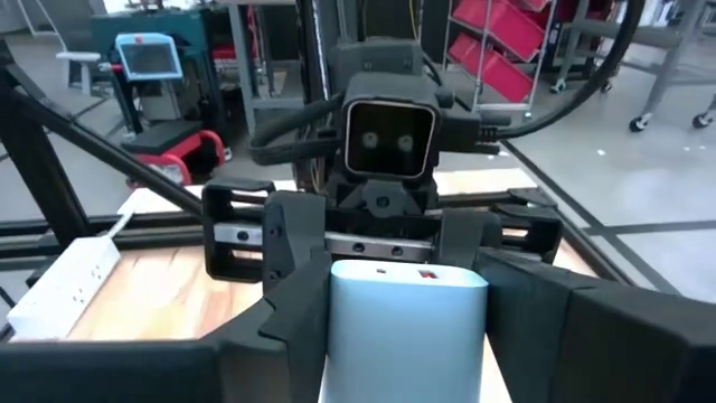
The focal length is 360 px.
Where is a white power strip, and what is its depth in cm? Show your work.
Pixel: (43, 317)
Endpoints: (46, 271), (86, 307)
Apparent span = √((86 - 46)² + (307 - 271)²) = 54 px
Actual span ≈ 6.1 cm
Distance = focal length · actual span / apparent span = 360 · 6.1 / 54 = 40.7 cm
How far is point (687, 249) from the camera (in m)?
1.586
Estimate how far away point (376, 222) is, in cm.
19.0
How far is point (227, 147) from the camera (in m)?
2.206
